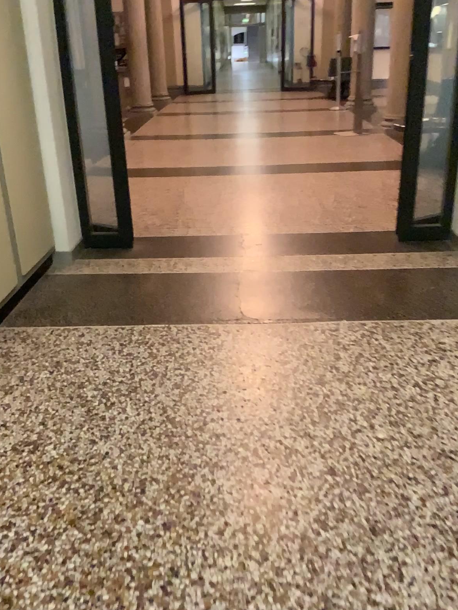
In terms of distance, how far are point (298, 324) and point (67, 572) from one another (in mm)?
1679

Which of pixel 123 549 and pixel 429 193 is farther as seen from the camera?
pixel 429 193

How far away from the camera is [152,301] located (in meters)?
3.33

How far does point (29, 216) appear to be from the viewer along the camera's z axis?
3.43m

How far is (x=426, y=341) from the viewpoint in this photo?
281 centimetres

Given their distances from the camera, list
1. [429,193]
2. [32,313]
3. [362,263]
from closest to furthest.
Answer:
[32,313] < [362,263] < [429,193]

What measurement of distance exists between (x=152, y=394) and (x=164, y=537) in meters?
0.78

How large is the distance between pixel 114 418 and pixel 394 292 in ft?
5.67

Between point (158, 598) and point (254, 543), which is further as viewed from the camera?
point (254, 543)

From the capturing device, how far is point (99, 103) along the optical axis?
3.87 meters

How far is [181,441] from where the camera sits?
7.16ft

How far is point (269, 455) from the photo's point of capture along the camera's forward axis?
210cm

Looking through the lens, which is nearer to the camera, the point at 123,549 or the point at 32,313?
the point at 123,549

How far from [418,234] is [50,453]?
2.91 m

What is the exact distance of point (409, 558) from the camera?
1.66m

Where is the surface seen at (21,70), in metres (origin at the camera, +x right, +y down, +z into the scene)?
(-1.11, -1.25, 3.31)

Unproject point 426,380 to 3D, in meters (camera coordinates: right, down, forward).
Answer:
(0.80, 0.30, 2.51)

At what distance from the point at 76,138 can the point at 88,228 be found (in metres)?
0.66

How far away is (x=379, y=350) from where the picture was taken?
275 centimetres

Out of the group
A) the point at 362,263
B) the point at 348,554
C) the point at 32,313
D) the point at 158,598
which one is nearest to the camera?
the point at 158,598

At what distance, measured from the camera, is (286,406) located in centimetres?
237

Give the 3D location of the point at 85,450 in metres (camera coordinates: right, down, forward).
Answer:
(-0.49, 0.50, 2.14)

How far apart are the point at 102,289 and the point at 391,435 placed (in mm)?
1916
